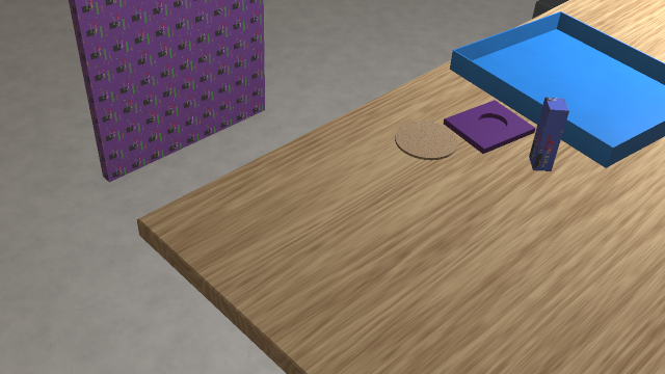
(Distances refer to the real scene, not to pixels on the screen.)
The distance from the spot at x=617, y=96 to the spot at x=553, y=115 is 271 mm.
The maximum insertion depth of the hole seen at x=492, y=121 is 8 mm.
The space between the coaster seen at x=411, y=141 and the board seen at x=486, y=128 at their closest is 5 mm.
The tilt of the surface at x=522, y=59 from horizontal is 0 degrees.
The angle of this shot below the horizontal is 39 degrees.
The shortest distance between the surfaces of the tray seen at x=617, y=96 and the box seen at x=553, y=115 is 51 mm.
